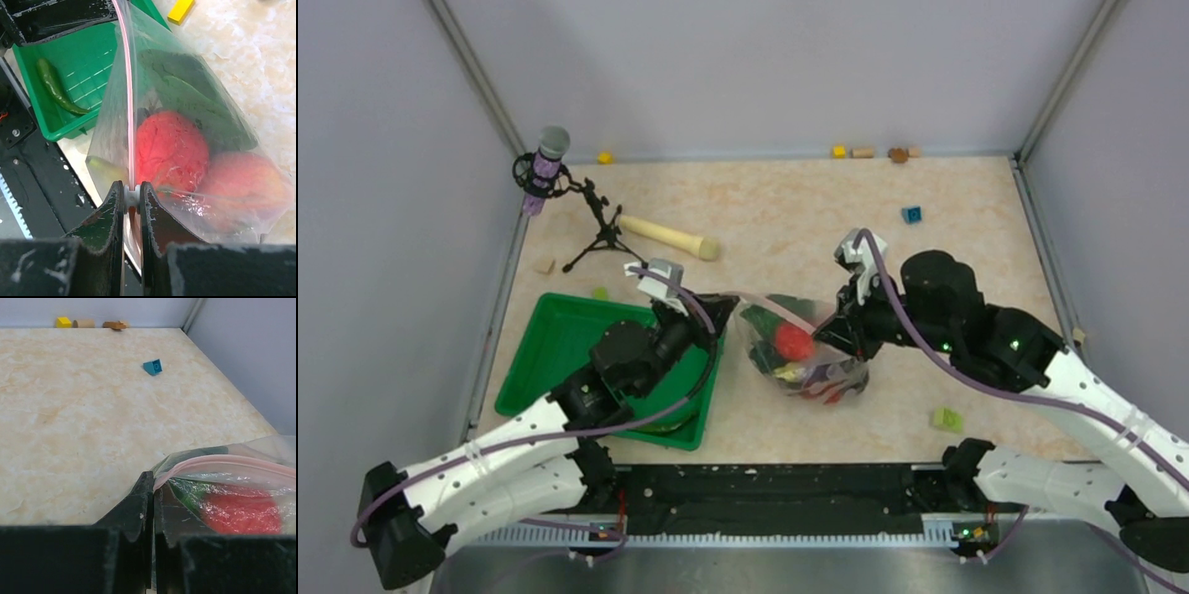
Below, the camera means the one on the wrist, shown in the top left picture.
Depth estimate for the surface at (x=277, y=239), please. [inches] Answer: 14.3 in from the camera.
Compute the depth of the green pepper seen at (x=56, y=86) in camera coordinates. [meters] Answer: That's 0.470 m.
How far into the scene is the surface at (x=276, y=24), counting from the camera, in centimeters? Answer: The depth is 42.7 cm.
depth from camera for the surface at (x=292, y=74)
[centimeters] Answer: The camera is 40.5 cm from the surface at (x=292, y=74).
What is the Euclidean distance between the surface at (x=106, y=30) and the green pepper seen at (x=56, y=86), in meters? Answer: I get 0.141 m.
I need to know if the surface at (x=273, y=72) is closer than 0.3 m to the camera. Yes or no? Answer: No
